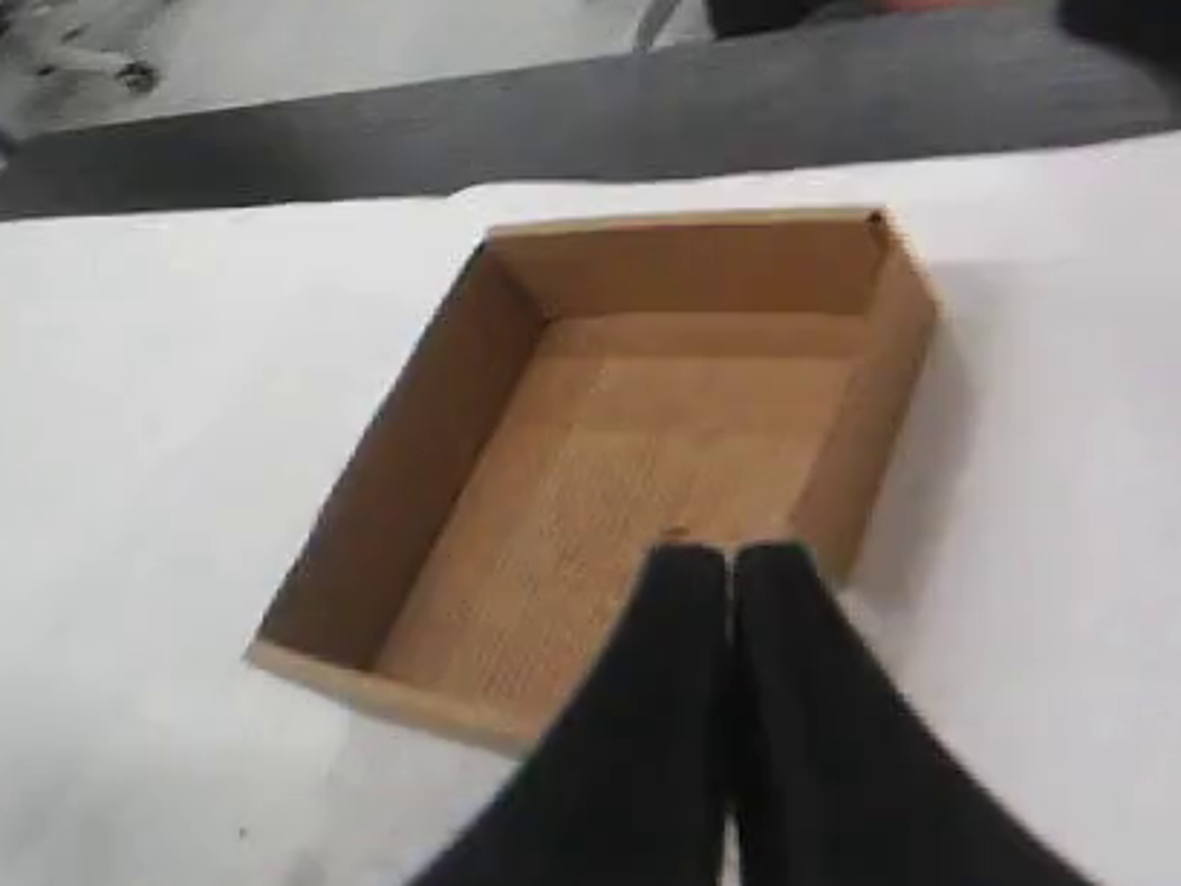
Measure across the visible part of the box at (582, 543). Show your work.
Physical size: about 15.4 cm
Edges: (478, 739), (759, 215)
Size in pixels = sqrt((759 - 478)^2 + (739 - 215)^2) = 595 px
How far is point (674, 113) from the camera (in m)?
0.523
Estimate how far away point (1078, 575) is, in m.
0.319
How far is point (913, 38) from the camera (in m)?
0.479
